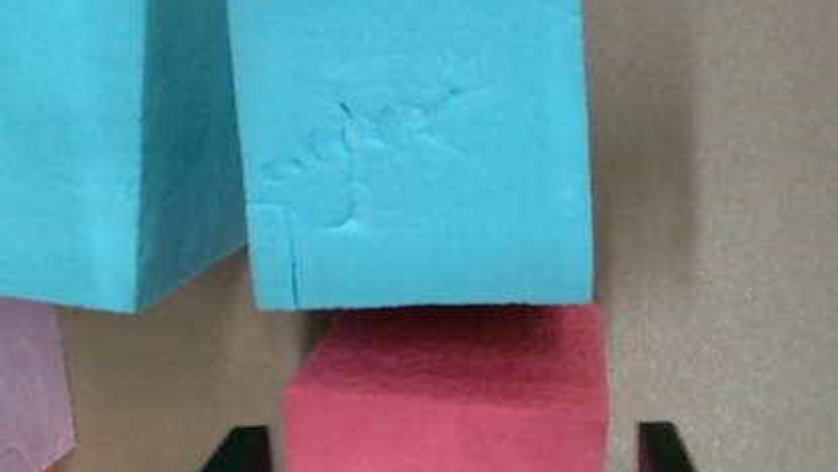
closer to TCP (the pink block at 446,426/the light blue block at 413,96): pink block
